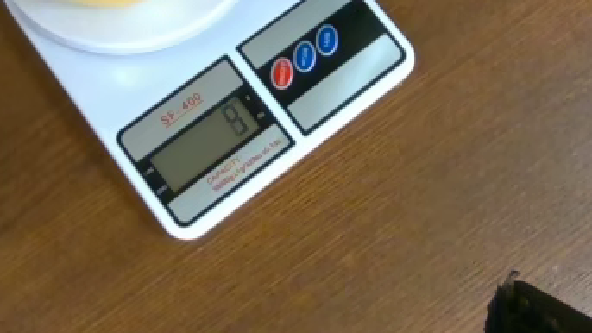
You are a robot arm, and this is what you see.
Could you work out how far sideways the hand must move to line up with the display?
0.2 inches to the left

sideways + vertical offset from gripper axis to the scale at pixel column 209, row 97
0.5 inches to the left, 1.7 inches down

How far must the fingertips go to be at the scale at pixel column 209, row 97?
7.2 inches

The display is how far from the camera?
10.7 inches

